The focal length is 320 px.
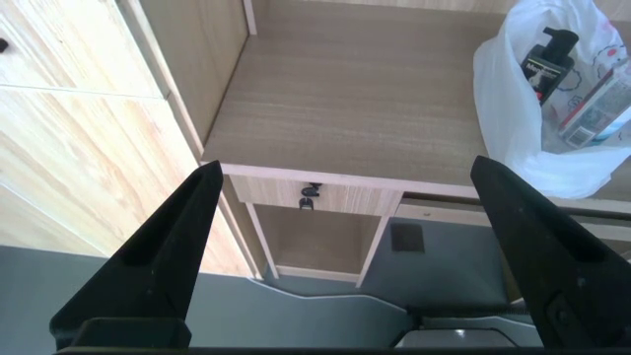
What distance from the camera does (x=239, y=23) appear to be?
590mm

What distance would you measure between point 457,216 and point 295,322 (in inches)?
26.48

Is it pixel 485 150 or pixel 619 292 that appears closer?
pixel 619 292

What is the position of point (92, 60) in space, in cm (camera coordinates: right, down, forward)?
(-23.9, -13.4, 35.5)

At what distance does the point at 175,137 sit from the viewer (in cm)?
45.1

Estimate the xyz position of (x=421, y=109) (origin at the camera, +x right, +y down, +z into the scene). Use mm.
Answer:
(183, -121, 537)

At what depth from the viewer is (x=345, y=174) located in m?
0.464

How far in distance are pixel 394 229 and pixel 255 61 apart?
825 millimetres

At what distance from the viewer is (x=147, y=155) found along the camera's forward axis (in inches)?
19.58

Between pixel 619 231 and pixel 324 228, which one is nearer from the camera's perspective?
pixel 619 231

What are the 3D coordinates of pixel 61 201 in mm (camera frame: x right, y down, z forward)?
(-533, 40, 696)

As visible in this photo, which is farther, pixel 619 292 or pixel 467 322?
pixel 467 322

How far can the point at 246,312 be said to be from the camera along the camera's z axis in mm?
1043

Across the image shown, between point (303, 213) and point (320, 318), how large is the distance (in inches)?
13.22

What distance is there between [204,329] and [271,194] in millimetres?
686

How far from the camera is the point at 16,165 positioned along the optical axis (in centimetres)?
58.3

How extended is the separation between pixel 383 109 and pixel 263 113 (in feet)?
0.642

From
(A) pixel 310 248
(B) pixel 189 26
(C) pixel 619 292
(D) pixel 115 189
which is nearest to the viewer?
(C) pixel 619 292

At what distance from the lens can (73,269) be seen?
112.7 cm

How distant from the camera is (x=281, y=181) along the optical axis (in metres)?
0.513

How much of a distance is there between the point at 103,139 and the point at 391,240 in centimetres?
95.5

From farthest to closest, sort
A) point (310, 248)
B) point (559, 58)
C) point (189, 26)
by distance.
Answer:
point (310, 248), point (559, 58), point (189, 26)

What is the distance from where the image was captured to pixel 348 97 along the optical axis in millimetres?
552
